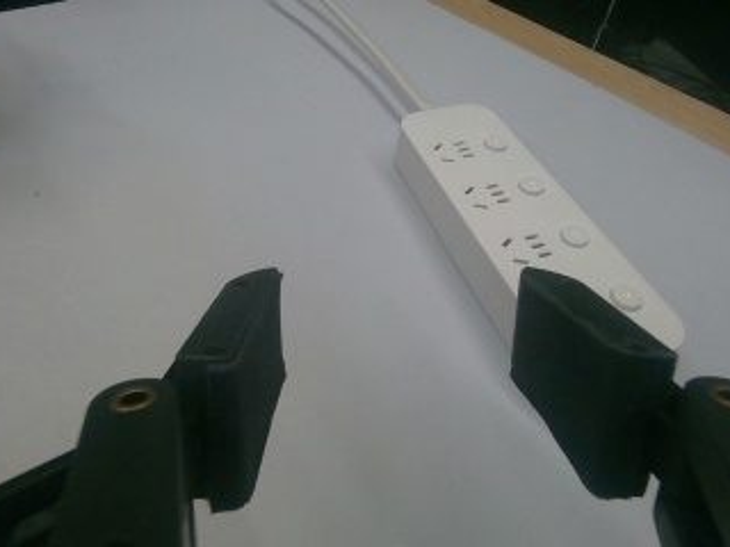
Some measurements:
How much farther off is pixel (224, 83) than pixel (687, 418), in inches? Return JSON.
=> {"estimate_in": 12.7}
Which is the closer of the two, pixel (710, 119) or pixel (224, 470)? Return JSON.
=> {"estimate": "pixel (224, 470)"}
quick q: pixel (274, 249) under 5 in from the cam? Return JSON.
=> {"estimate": false}
How far into the scene is pixel (163, 311), counting from the camera, in inches? Return JSON.
=> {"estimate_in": 9.8}
In this picture, how far from the camera is pixel (528, 235), in inches? Return JSON.
=> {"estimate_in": 10.1}
dist pixel (687, 418) to pixel (163, 311), in inches? Return JSON.
=> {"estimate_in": 9.2}
distance pixel (274, 249) and pixel (710, 119)
(in inches) Return JSON.
=> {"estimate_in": 15.7}
